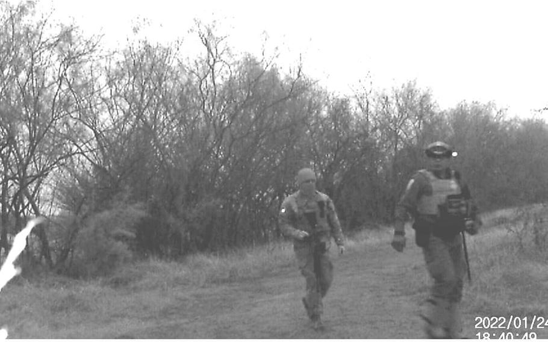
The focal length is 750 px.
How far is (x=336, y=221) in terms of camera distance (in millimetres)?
8961

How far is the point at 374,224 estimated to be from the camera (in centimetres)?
3472

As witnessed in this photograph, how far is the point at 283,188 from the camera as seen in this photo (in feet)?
95.5

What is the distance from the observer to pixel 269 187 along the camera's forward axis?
94.5 ft

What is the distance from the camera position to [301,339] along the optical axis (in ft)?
27.5

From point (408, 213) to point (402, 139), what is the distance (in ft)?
92.9

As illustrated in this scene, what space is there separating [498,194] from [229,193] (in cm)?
1504

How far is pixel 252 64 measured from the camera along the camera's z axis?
2656 centimetres

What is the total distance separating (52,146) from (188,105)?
7067 mm

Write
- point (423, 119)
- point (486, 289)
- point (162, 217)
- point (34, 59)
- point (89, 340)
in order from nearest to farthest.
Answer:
point (89, 340)
point (486, 289)
point (34, 59)
point (162, 217)
point (423, 119)

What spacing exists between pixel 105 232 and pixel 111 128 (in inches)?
151

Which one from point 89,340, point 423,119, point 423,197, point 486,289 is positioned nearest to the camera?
point 423,197

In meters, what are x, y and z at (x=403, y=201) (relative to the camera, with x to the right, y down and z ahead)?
(1.27, 0.30, 7.33)

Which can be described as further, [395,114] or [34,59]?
[395,114]

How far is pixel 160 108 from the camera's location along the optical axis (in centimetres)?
2472

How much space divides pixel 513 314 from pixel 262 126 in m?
18.7

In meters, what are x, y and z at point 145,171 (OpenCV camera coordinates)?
(-4.12, 0.03, 24.00)

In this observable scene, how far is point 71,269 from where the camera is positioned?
20.6 m

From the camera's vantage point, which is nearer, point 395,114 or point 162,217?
point 162,217

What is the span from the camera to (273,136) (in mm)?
27734

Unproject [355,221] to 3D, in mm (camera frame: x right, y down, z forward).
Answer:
(3897, 2430, 35750)

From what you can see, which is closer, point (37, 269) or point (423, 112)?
point (37, 269)

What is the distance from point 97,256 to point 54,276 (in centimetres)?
130
